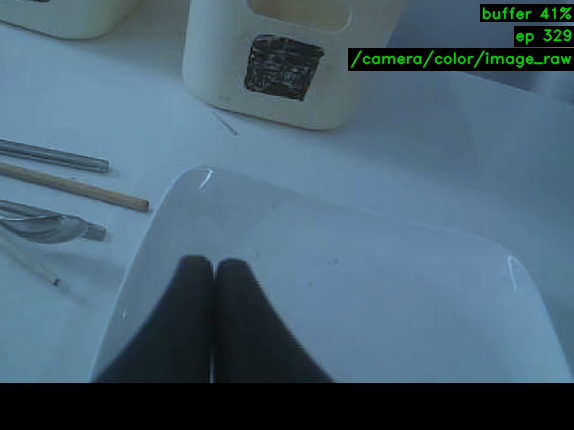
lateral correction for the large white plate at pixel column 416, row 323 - Right.
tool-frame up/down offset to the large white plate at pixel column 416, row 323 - 16 centimeters down.
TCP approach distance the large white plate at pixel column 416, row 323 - 20 centimeters.
